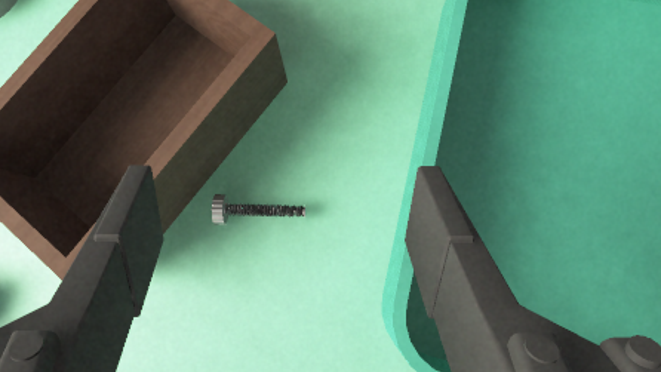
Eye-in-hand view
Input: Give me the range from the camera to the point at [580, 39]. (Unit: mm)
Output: 244 millimeters
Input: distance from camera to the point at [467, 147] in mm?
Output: 236 millimeters
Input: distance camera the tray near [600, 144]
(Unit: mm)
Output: 236 millimeters
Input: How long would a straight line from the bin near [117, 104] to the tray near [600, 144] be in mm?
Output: 236 millimeters
